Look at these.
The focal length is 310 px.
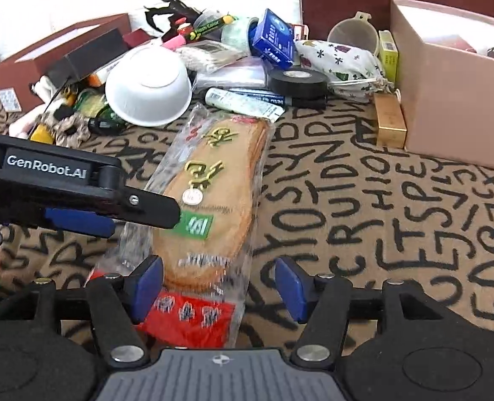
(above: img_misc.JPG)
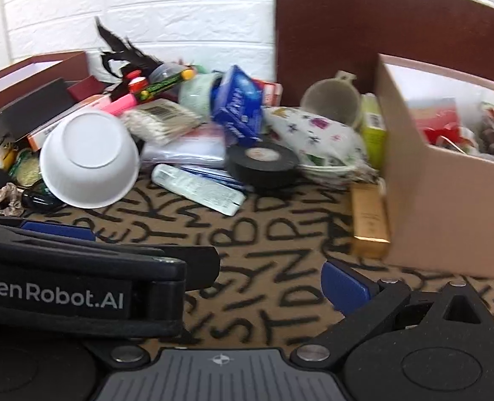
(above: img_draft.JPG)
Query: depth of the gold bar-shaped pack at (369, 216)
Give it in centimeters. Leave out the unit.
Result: 27.5
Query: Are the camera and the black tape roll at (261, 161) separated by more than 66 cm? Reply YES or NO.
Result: NO
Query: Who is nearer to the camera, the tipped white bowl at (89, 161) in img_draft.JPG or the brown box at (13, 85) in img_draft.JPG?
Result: tipped white bowl
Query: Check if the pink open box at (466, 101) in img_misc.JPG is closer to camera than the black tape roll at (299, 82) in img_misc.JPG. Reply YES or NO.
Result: YES
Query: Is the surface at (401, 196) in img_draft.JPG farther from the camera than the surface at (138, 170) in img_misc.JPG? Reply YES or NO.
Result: NO
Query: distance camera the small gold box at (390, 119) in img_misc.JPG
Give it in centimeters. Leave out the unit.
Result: 30.4
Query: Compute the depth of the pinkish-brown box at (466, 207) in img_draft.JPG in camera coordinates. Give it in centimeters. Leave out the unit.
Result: 20.0
